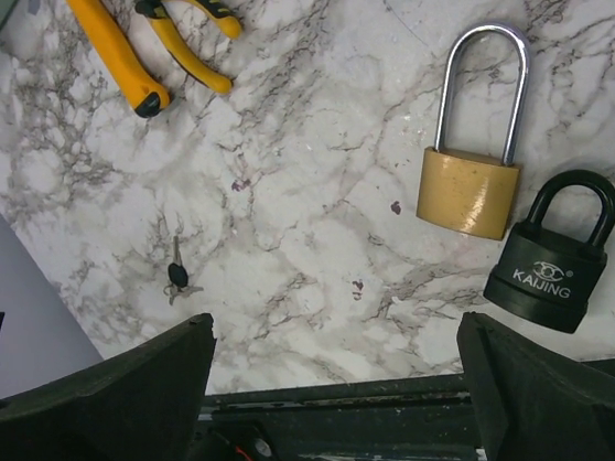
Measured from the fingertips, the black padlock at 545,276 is 14 cm away.
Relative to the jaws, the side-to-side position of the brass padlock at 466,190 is 7 cm right.
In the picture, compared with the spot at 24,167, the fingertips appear lower.
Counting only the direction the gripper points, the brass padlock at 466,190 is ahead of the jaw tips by 11 cm.
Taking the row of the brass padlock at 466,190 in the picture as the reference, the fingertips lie below it.
